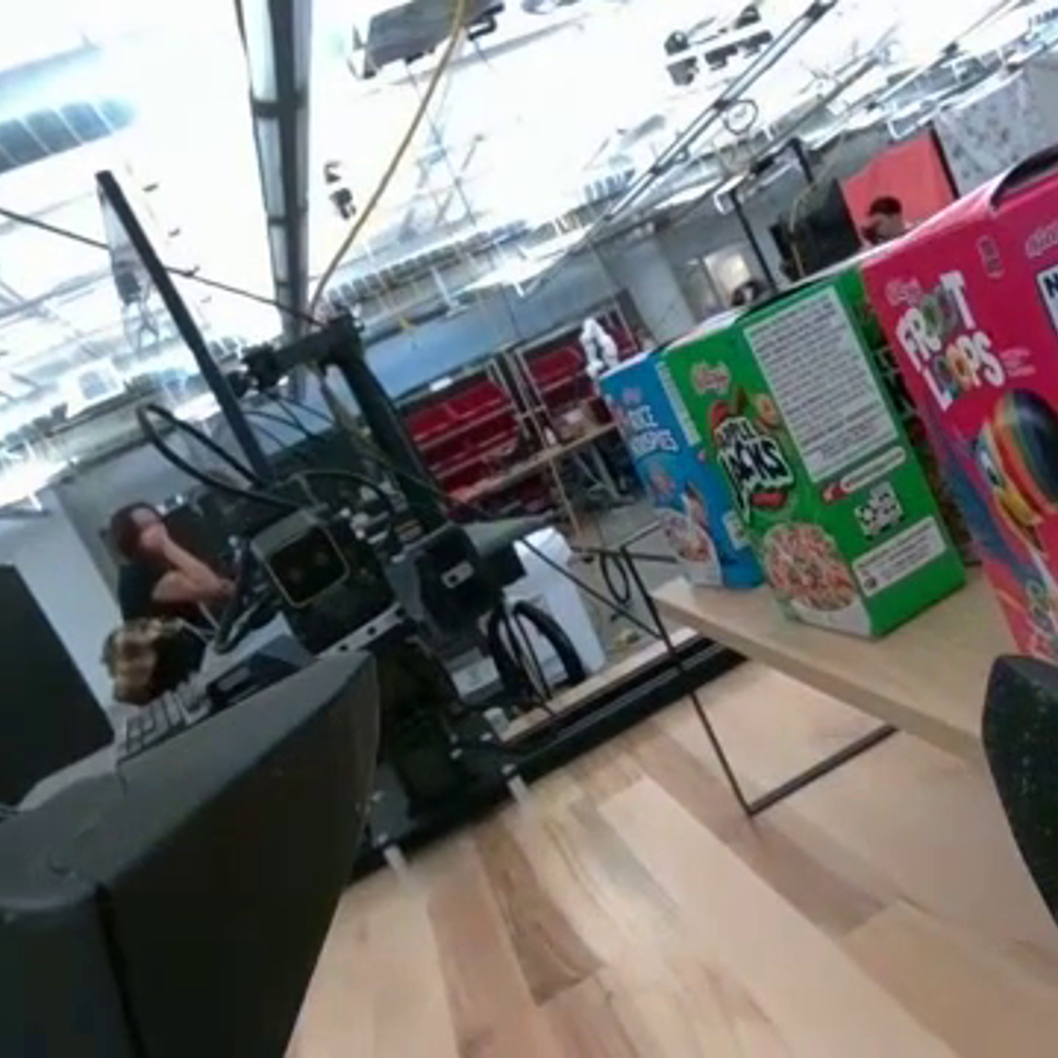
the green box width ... 7 centimeters
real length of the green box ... 12 centimeters
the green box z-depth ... 31 centimeters
